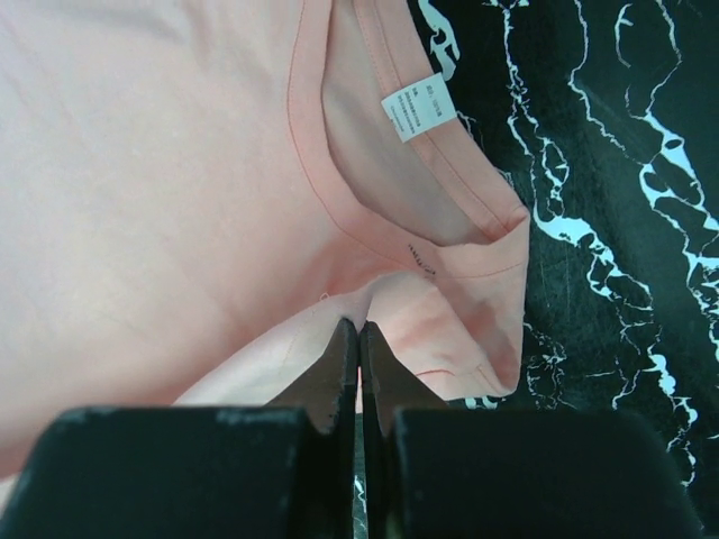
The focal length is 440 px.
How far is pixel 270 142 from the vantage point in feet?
0.861

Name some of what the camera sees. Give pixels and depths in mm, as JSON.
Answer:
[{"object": "white tag", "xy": [416, 109], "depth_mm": 229}]

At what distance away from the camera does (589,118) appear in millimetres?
225

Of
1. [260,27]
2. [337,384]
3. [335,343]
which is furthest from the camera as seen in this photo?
[260,27]

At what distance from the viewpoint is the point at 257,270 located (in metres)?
0.291

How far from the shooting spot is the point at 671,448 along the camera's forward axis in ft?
0.895

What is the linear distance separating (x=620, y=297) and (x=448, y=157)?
127mm

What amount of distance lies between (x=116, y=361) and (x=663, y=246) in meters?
0.382

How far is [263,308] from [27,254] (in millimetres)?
190

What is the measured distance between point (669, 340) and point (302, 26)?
10.75 inches

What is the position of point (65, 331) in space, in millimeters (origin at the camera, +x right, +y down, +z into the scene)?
(-236, 45, 344)

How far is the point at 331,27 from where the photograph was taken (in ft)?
0.772

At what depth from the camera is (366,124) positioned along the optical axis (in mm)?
248

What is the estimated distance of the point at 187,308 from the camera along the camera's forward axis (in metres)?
0.313

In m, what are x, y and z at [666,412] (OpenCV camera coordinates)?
(0.185, 0.085, 0.266)

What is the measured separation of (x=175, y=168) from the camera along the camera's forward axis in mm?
280

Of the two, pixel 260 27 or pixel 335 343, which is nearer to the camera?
pixel 335 343

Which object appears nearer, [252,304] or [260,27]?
[260,27]
